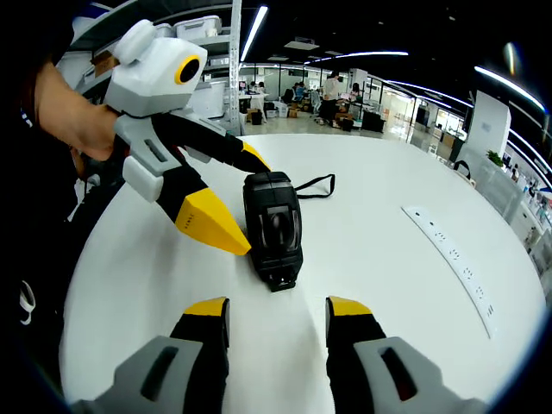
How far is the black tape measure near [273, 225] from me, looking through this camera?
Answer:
13.8 cm or so.
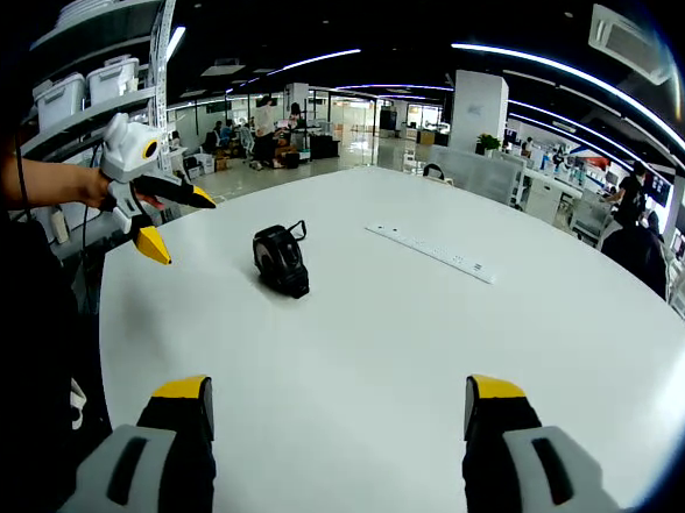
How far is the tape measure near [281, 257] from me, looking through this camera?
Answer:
32.6 cm or so.
